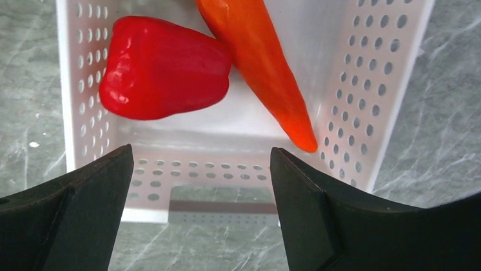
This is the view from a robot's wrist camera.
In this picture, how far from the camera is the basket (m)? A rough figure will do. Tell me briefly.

0.22m or so.

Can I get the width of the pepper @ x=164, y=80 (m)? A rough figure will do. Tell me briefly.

That'd be about 0.08m.

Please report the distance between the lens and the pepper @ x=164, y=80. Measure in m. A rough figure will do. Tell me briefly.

It's roughly 0.18m from the lens.

